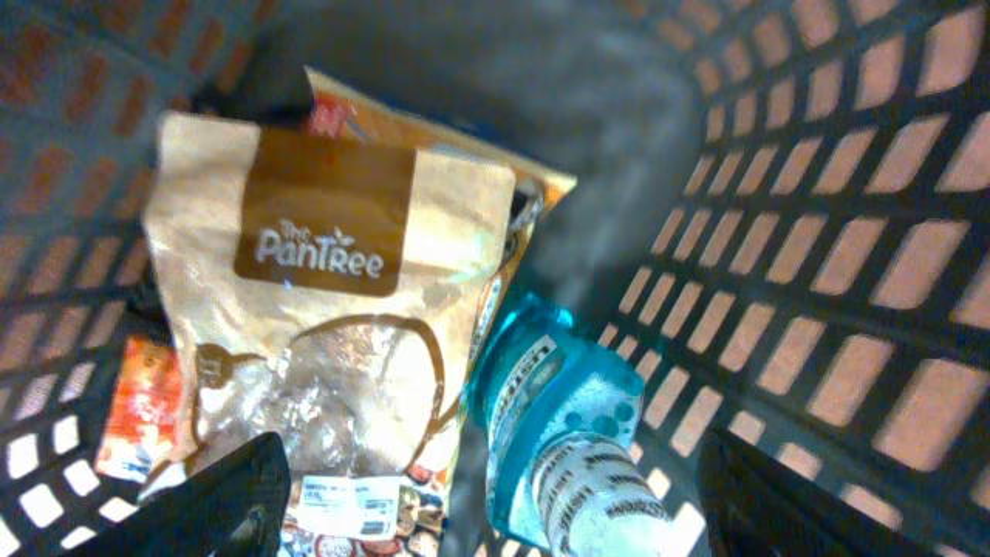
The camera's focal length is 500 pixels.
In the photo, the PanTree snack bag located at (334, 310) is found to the left of the gripper.
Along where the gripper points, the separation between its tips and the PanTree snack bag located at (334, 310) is 121 millimetres.
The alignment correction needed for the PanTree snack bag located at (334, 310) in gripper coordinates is 70 millimetres left and 37 millimetres down.
